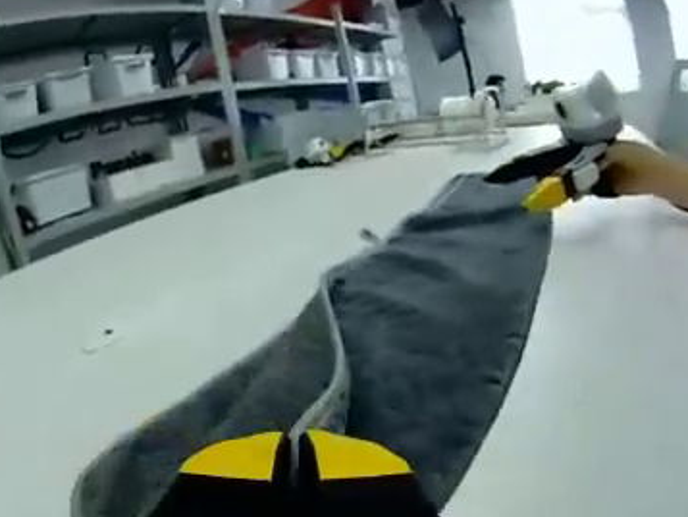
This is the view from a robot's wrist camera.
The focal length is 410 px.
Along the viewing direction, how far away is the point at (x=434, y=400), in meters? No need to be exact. It's 0.20 m away.
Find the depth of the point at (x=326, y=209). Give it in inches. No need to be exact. It's 27 in away.
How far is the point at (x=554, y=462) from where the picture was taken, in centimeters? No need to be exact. The camera is 15 cm from the point at (x=554, y=462).
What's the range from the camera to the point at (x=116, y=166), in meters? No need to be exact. Somewhere near 2.42 m.
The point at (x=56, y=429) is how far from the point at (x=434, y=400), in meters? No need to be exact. Roughly 0.24 m.
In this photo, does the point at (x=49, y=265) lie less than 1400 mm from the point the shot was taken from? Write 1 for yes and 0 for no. 1
